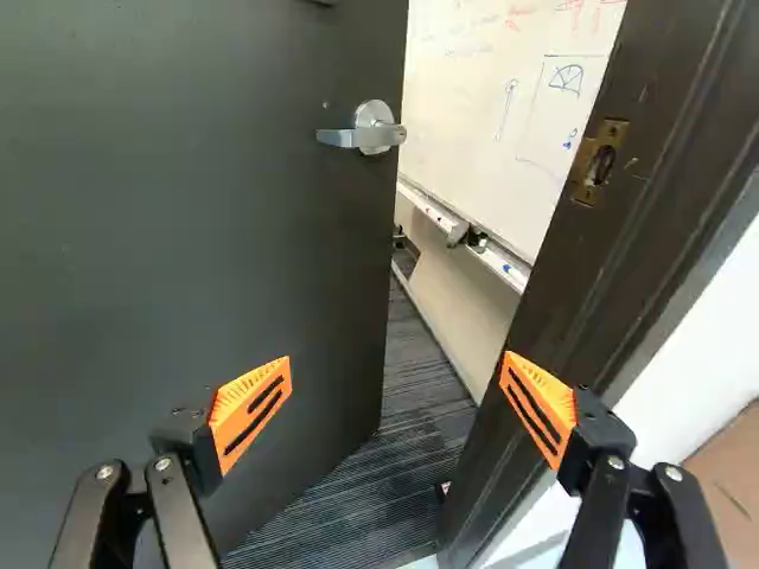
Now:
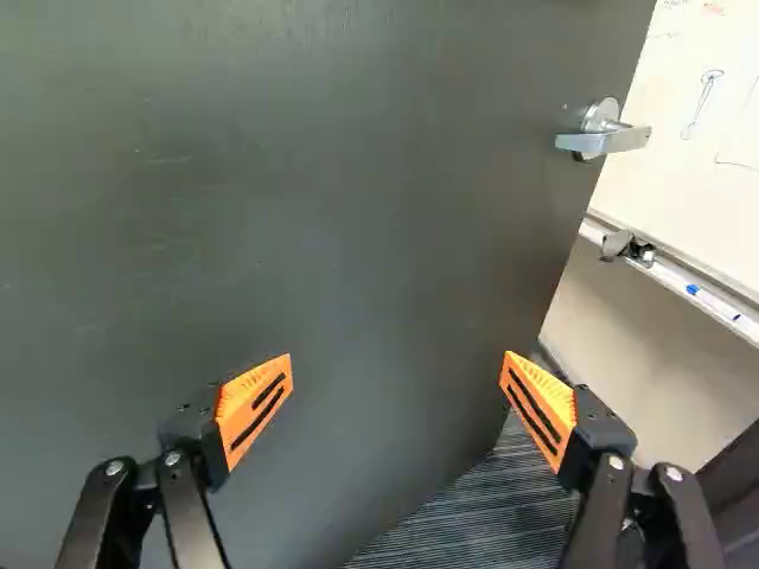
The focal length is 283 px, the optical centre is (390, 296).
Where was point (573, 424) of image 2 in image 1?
on the gripper
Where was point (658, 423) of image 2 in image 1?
hidden
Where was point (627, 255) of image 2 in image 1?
[466, 242]
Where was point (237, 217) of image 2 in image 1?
out of view
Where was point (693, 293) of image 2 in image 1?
[506, 271]
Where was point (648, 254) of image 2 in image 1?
[482, 241]
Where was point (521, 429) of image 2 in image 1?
[405, 405]
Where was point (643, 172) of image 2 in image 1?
[476, 171]
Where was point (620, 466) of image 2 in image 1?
on the gripper
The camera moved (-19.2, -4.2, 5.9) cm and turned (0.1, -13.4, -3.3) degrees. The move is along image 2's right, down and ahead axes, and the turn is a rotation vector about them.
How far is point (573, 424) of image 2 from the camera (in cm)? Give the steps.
In image 1: it moves with the camera, so can't triangulate
Depth by eye ≈ 11.6 cm
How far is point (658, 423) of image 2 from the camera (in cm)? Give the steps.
In image 1: hidden, so can't triangulate
Depth by eye ≈ 86.5 cm
